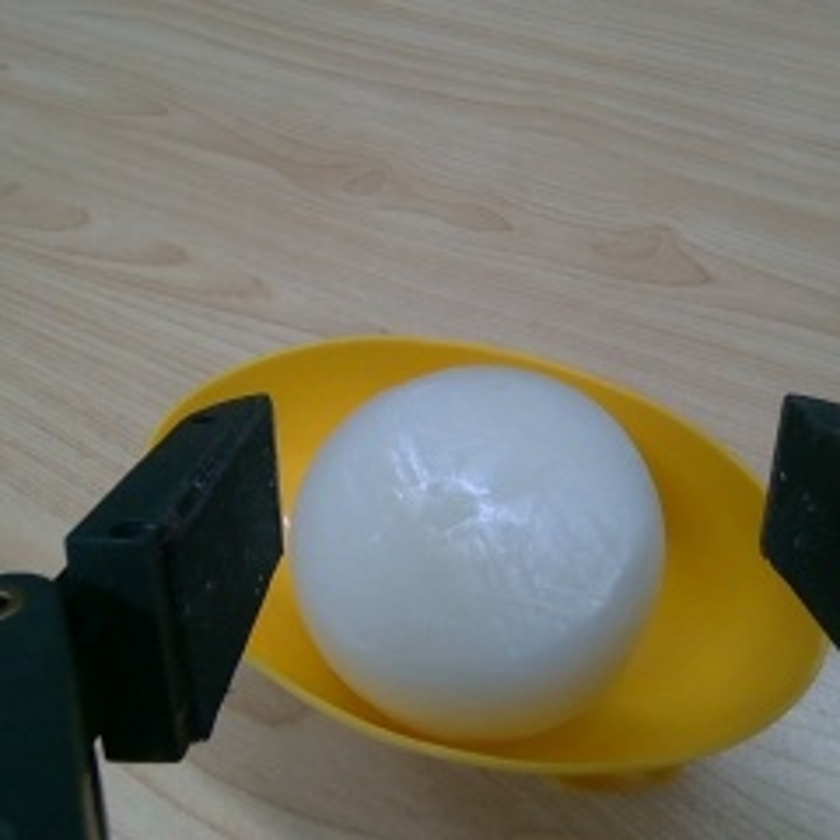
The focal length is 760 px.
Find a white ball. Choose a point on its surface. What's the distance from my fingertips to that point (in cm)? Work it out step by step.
Where the fingertips would meet: at (520, 478), depth ≈ 11.2 cm
White ball: at (481, 516), depth ≈ 12.3 cm
Forward = object depth − fingertip depth = 12.3 − 11.2 = 1.1 cm
Right of the fingertips ≈ -0.5 cm
Down from the fingertips ≈ 0.7 cm
Distance = √(forward² + right² + down²) = √(1.1² + (-0.5)² + 0.7²) = 1.4 cm
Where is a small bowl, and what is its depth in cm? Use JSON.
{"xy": [726, 656], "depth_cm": 13.0}
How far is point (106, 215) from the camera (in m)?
0.281
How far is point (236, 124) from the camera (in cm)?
30.5
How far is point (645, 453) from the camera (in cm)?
14.8
